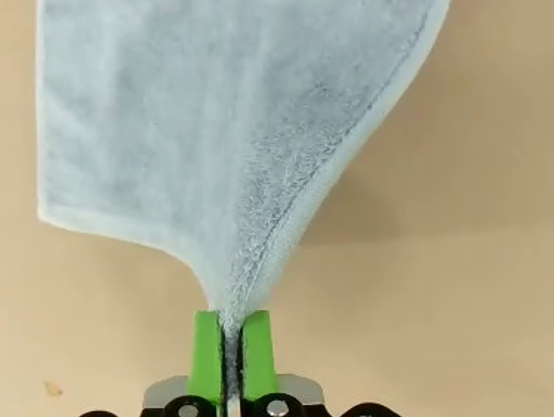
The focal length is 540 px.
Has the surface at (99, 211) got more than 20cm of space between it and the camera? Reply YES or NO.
YES

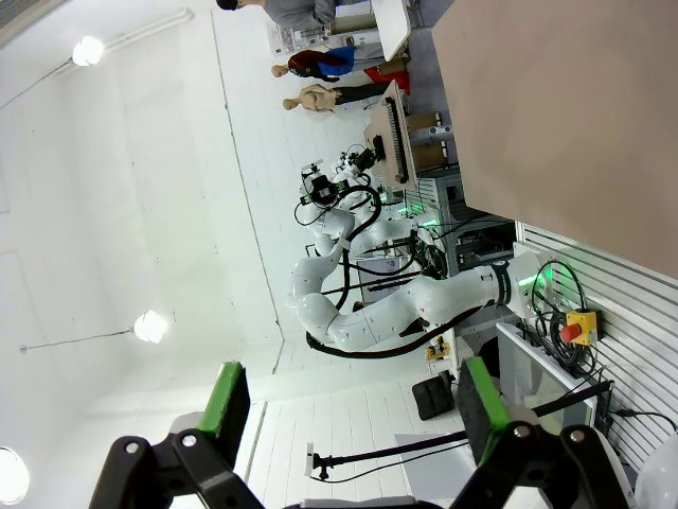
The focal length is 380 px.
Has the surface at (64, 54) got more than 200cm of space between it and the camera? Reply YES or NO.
YES

